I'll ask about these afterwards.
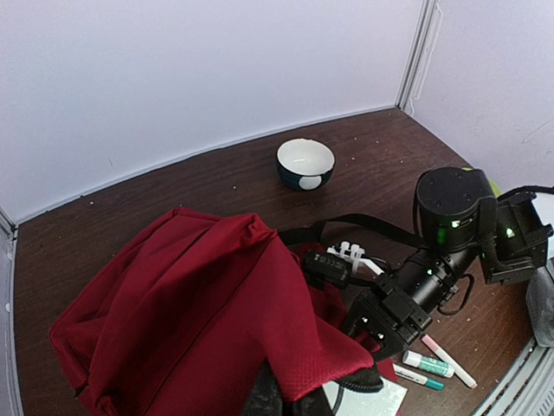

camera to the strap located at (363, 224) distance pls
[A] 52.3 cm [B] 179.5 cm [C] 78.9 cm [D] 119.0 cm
A
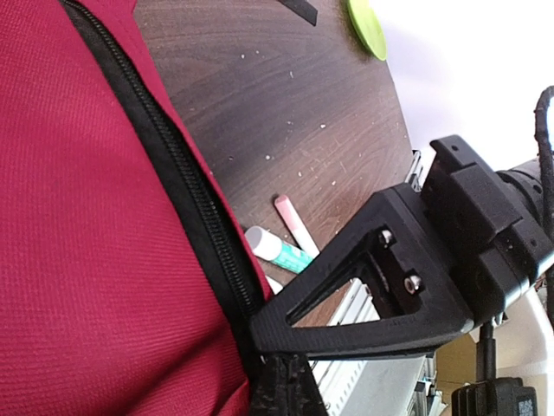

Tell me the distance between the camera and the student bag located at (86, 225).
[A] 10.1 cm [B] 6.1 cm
B
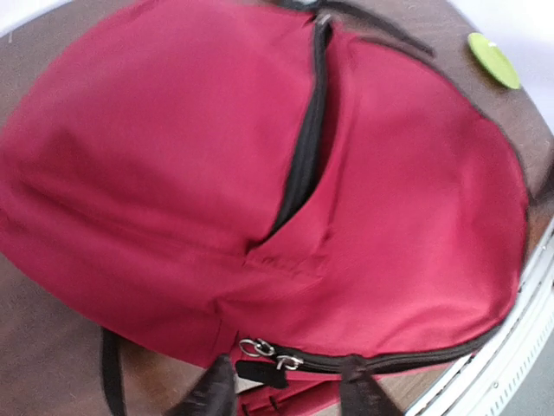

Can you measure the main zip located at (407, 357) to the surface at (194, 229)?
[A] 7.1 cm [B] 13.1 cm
B
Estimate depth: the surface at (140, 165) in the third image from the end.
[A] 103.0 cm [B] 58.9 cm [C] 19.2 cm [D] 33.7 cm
B
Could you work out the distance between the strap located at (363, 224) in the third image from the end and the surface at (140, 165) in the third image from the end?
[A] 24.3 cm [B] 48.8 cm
B
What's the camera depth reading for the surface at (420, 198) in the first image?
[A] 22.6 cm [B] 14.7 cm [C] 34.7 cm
A
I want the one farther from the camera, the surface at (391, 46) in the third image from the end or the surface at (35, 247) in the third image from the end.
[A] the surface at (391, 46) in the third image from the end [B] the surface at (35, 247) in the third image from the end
A
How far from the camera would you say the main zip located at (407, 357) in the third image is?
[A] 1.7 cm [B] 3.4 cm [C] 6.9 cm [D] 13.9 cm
D
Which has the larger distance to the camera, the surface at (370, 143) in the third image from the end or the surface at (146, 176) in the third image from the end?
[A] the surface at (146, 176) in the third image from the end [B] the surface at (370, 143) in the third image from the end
B
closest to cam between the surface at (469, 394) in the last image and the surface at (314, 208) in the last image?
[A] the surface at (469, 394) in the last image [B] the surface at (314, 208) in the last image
B
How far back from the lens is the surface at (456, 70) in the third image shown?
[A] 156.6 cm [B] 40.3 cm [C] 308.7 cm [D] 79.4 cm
B
